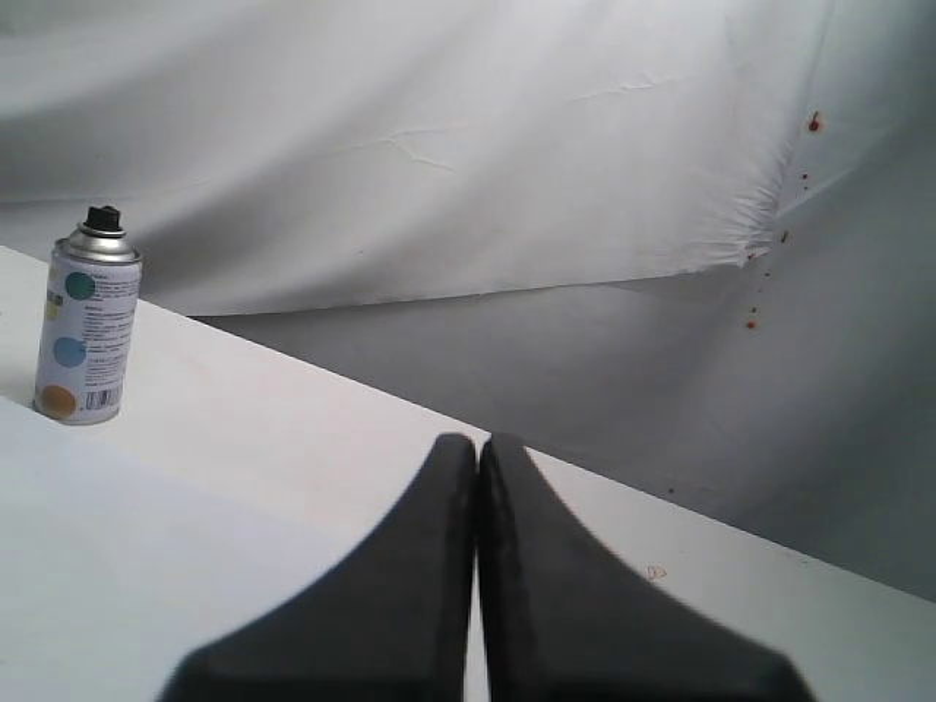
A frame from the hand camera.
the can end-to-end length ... 16.4cm.
